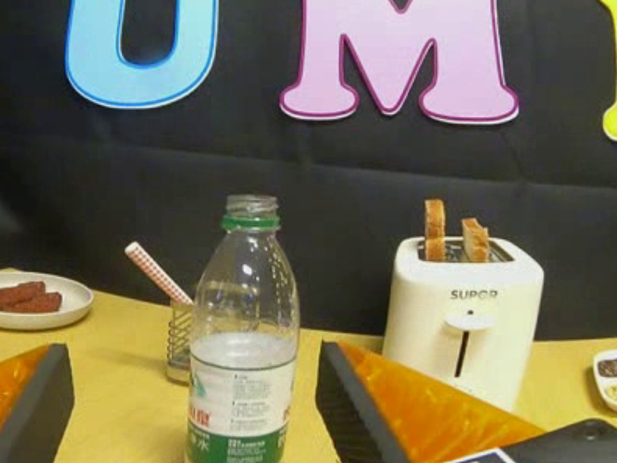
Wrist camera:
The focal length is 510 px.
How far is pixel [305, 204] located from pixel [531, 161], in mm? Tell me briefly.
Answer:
The distance is about 347 millimetres.
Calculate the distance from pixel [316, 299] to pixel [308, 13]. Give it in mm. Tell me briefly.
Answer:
Estimated: 503 millimetres.
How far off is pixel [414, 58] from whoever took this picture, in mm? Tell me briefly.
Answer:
Roughly 708 millimetres.
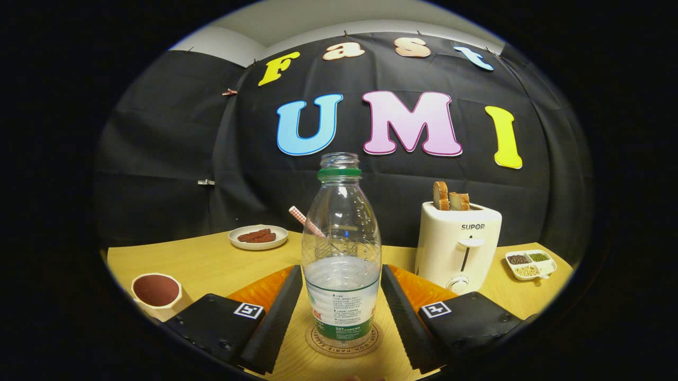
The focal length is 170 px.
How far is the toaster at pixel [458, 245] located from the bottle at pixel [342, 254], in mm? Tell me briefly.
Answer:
The distance is about 185 millimetres.
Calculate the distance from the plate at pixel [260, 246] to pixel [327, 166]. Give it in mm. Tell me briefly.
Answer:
Estimated: 417 millimetres.
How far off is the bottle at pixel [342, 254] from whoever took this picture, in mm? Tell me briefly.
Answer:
Roughly 109 millimetres.
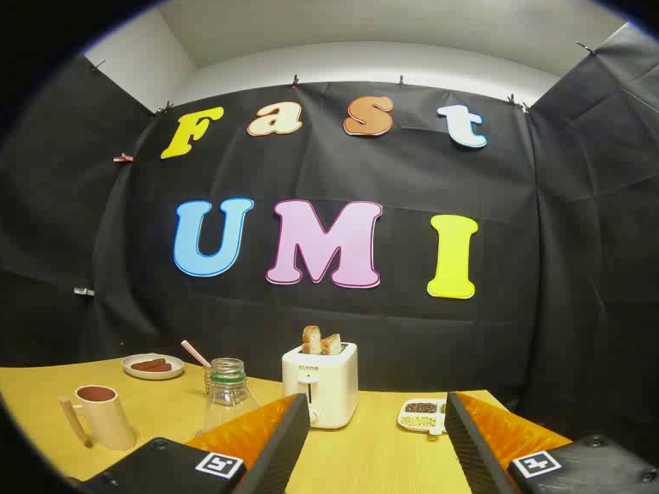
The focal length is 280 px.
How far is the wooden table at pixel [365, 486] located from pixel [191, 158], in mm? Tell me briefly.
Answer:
The distance is about 1365 millimetres.
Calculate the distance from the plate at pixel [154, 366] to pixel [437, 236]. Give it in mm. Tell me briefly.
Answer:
Estimated: 988 millimetres.
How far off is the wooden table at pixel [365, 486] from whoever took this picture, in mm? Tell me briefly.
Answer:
Roughly 232 millimetres.
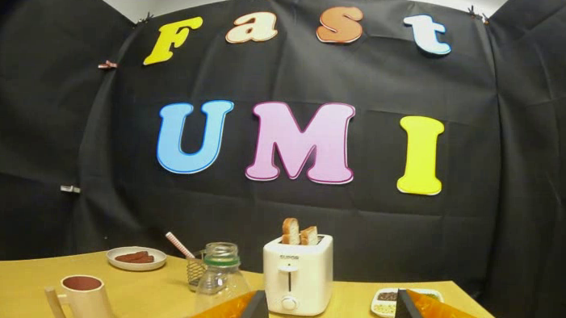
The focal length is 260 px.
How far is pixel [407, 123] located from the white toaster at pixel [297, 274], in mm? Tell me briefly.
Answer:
The distance is about 669 millimetres.
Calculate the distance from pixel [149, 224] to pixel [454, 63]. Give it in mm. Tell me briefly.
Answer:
Estimated: 1420 millimetres.
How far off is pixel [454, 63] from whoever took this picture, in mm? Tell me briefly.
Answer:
Roughly 830 millimetres.
